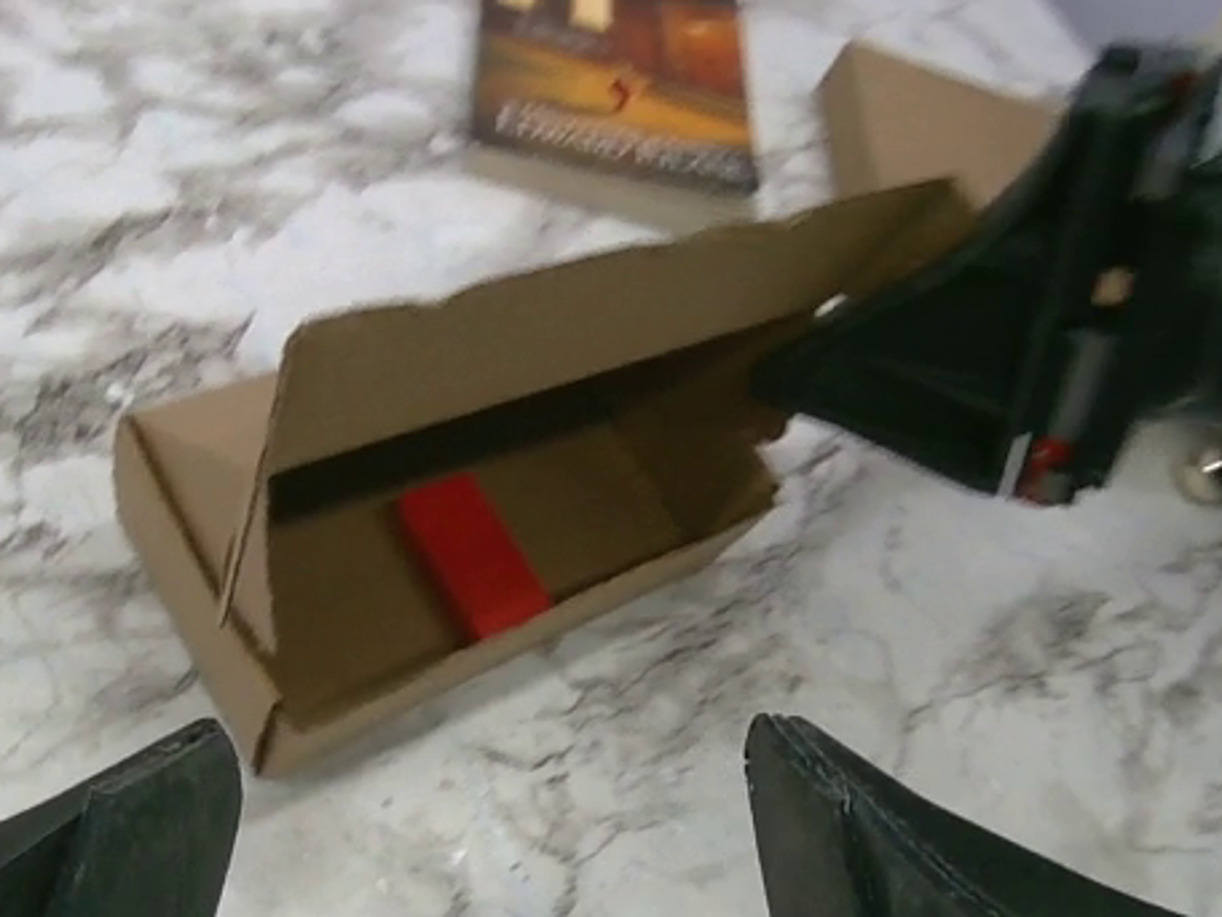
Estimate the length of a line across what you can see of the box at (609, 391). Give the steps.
True size ≈ 23.6 cm
Endpoints: (169, 611), (971, 212)
Apparent size = √((971 - 169)² + (611 - 212)²) = 896 px
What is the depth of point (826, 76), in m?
0.534
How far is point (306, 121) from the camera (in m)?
0.421
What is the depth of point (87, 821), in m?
0.101
